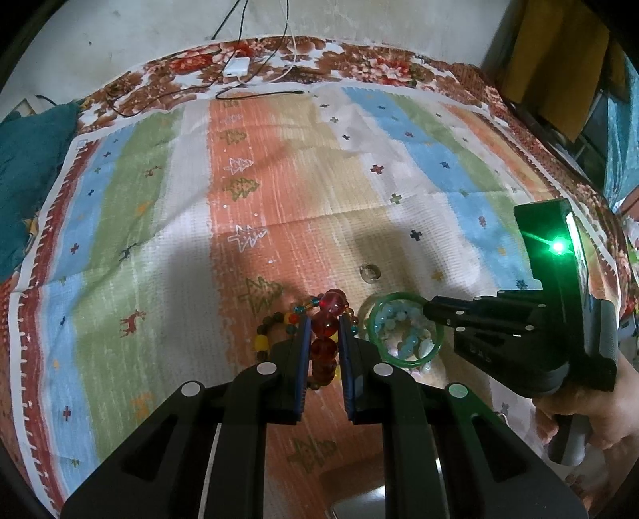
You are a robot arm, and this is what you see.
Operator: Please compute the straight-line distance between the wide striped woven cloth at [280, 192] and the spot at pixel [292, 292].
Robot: 0.133 m
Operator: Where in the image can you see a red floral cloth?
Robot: [360, 60]
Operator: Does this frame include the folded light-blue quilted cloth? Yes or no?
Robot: no
